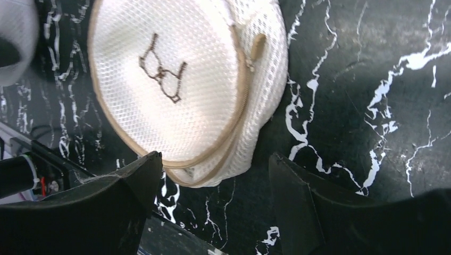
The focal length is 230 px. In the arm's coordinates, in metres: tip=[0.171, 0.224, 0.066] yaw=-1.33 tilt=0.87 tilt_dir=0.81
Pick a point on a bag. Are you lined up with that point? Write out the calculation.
Bag: pixel (188, 56)
Going straight down, the gripper lands at: (232, 148)
Gap right in the image ≈ -0.036 m
Gap up in the image ≈ 0.068 m
Image right, in the arm's axes = (cos(yaw), sin(yaw)) = (cos(-1.33), sin(-1.33)) = (0.238, -0.971)
Image up, in the arm's axes = (-sin(yaw), cos(yaw)) = (0.971, 0.238)
Move = gap right × image right + gap up × image up = -0.036 × (0.238, -0.971) + 0.068 × (0.971, 0.238) = (0.057, 0.051) m
Goal = tip + move = (0.171, 0.224) + (0.057, 0.051) = (0.228, 0.275) m
Length of the move = √(0.057² + 0.051²) = 0.076 m
Lined up (within 0.02 m)? 0.076 ≥ 0.02, so no
